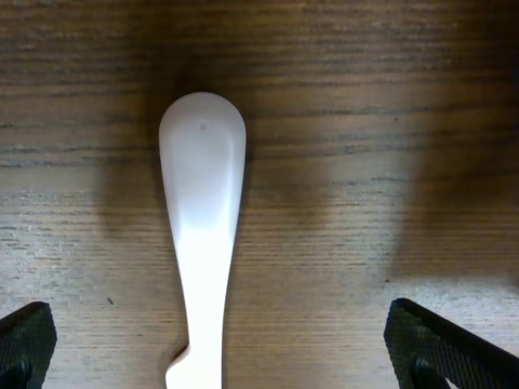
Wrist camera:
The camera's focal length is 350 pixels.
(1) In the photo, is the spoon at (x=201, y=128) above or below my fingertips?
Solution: above
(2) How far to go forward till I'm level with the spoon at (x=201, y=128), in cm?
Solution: 1.2 centimetres
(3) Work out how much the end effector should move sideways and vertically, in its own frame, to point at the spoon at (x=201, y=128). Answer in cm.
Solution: left by 0.4 centimetres, up by 4.9 centimetres
